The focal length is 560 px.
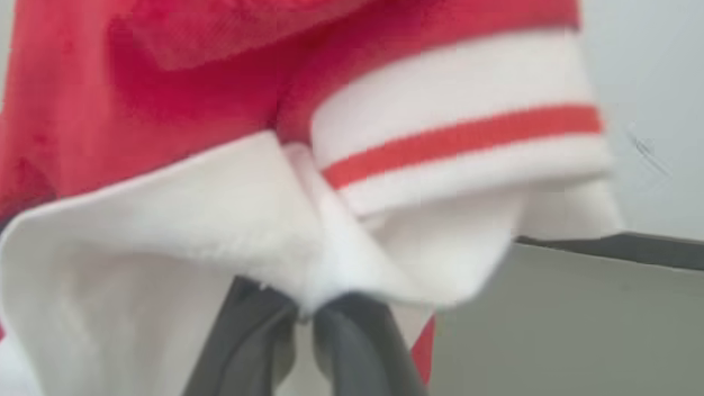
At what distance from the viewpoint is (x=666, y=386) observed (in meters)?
0.69

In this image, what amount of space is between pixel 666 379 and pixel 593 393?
8.2 centimetres

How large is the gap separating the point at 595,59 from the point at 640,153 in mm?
136

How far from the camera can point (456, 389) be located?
2.540 feet

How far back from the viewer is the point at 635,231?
824 millimetres

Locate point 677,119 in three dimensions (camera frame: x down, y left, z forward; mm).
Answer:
(-89, -375, 711)

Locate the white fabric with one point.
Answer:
(187, 245)

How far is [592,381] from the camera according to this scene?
728mm

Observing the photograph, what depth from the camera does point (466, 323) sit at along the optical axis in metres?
0.88

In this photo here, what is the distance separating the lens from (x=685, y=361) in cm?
71.4

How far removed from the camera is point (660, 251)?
821mm

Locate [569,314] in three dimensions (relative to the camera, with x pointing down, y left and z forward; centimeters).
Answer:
(16.9, -30.9, 84.2)

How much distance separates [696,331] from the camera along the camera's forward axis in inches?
29.46
